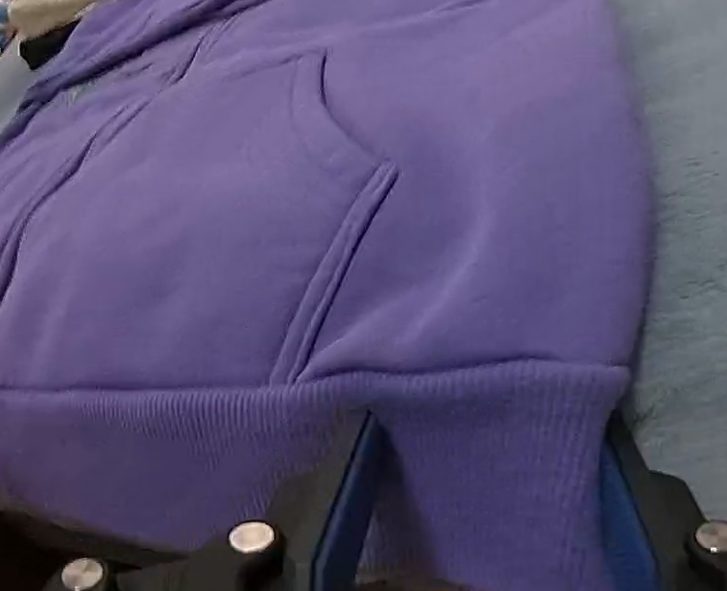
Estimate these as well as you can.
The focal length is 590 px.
closest to lens, the surface at [622, 509] or the surface at [92, 379]: The surface at [622, 509].
depth to the surface at [448, 109]: 7.2 inches.
range to the surface at [403, 177]: 6.4 inches.
the surface at [374, 233] camera distance: 6.0 inches.
the surface at [336, 321] depth (from camera): 5.5 inches.
the surface at [448, 109] distance from the surface at [622, 509]: 5.5 inches.
est. distance the surface at [312, 4] to the surface at [403, 177]: 9.5 inches.
the surface at [336, 321] to the surface at [92, 379] straight line: 3.3 inches.
